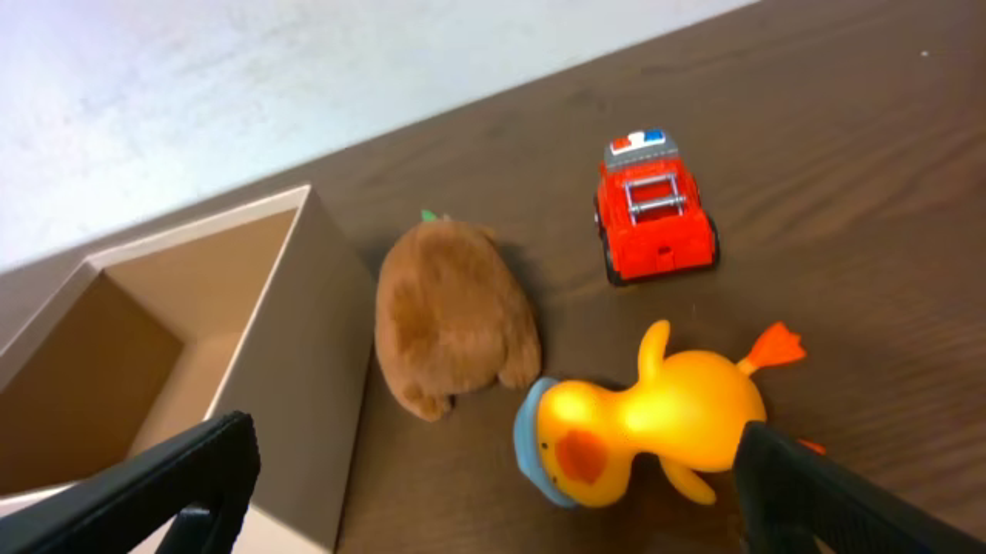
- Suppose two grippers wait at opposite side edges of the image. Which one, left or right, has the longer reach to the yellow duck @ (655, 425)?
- Left
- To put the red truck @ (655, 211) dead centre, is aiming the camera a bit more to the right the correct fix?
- Yes
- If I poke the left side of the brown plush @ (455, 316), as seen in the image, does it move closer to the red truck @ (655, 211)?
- Yes
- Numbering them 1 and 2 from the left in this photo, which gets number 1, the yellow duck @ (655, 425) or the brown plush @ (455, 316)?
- The brown plush
